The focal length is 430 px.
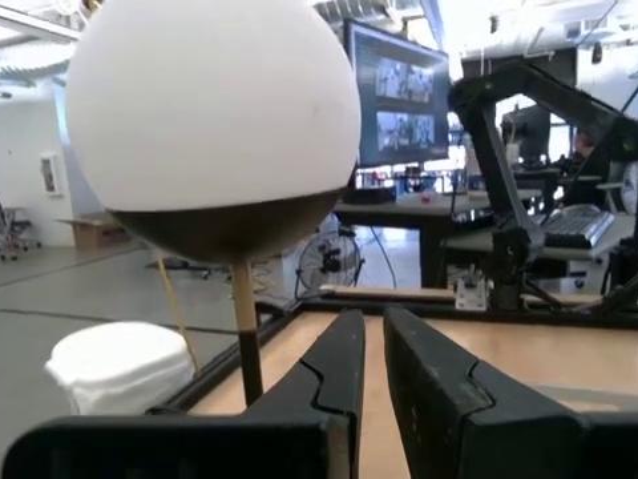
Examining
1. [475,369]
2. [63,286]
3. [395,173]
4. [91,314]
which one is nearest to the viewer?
[475,369]

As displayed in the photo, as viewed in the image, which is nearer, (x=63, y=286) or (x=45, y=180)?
(x=63, y=286)

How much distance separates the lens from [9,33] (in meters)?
5.168

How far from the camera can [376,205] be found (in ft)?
4.357

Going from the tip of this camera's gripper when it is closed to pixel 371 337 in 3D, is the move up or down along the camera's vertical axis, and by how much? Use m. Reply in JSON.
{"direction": "down", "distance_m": 0.135}

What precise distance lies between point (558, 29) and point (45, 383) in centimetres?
572.0

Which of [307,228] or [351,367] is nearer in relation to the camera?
[351,367]

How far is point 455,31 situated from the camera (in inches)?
190.40

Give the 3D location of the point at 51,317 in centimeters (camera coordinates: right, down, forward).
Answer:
(-209.6, 60.9, 339.0)

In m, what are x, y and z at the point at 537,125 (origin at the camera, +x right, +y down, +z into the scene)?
(1.364, -0.709, 2.648)

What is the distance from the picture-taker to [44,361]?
260.2 centimetres

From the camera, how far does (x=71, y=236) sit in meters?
5.693

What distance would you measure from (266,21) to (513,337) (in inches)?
23.01

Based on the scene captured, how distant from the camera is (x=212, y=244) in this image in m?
0.280

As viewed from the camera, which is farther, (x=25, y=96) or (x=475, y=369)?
(x=25, y=96)

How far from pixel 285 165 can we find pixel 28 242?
6649mm

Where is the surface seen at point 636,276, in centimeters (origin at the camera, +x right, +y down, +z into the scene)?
(49.4, 5.7, 65.3)

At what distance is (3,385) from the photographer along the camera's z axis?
2327 millimetres

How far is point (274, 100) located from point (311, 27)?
0.055 metres

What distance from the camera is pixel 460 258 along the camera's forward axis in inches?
42.19

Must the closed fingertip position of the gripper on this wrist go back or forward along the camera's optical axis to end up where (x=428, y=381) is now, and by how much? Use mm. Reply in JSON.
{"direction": "back", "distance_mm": 38}

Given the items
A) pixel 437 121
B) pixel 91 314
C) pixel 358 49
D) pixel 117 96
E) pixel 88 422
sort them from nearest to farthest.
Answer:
pixel 88 422
pixel 117 96
pixel 358 49
pixel 437 121
pixel 91 314

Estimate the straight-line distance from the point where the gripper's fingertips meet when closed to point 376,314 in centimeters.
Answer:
69.1

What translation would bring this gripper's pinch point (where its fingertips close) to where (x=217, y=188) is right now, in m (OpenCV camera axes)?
(-0.071, -0.050, 0.139)

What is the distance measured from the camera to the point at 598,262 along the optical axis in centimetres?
85.8

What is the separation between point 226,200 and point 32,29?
5949 millimetres

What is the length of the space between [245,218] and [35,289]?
4.940m
